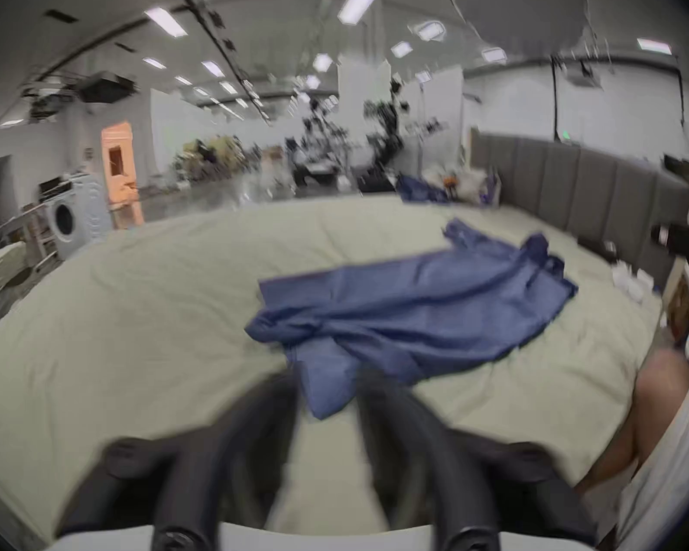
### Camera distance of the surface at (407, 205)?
82.7 cm or so.

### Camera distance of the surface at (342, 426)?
19.5 cm or so.

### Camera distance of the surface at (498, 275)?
37.1 cm or so.

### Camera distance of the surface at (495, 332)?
27.6 cm or so.

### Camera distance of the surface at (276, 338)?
26.6 cm or so.

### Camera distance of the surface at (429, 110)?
279.4 cm or so.

